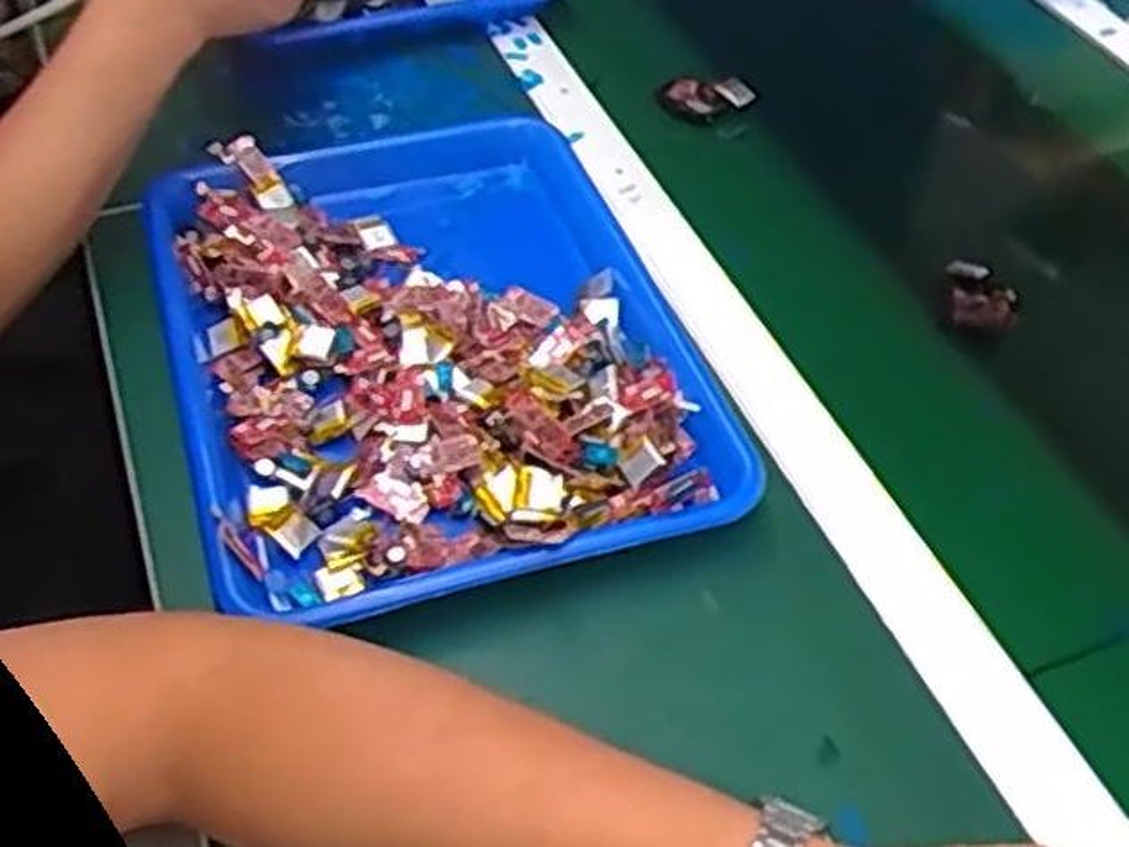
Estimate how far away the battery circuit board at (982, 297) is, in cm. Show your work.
Endpoints: (944, 298), (1020, 298)
Actual span ≈ 4.3 cm
Span in pixels = 1020 - 944 = 76 px
Focal length ≈ 1200 px
Distance = focal length * actual span / span in pixels = 1200 * 4.3 / 76 = 67.9 cm
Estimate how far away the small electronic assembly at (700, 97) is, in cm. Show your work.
Endpoints: (656, 97), (758, 98)
Actual span ≈ 7.0 cm
Span in pixels = sqrt((758 - 656)^2 + (98 - 97)^2) = 102 px
Distance = focal length * actual span / span in pixels = 1200 * 7.0 / 102 = 82.4 cm
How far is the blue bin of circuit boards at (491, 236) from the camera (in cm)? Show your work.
Endpoints: (207, 570), (763, 463)
Actual span ≈ 29.8 cm
Span in pixels = sqrt((763 - 207)^2 + (570 - 463)^2) = 566 px
Distance = focal length * actual span / span in pixels = 1200 * 29.8 / 566 = 63.2 cm
